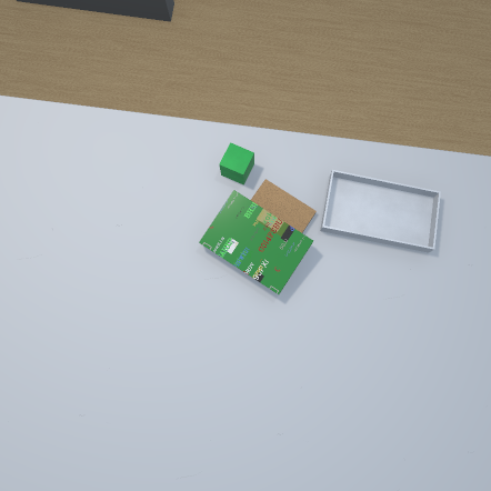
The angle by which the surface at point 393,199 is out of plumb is 90 degrees.
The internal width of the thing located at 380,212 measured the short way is 10.1 cm.
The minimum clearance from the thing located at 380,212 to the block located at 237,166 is 13.7 cm.
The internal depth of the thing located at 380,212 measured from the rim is 2.2 cm.
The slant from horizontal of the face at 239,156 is 0 degrees.
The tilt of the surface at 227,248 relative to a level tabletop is 9 degrees.
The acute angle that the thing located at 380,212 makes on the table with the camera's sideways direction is 12 degrees.
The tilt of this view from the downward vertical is 14 degrees.
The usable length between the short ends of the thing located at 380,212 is 18.9 cm.
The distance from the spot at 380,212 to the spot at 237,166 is 26.4 cm.
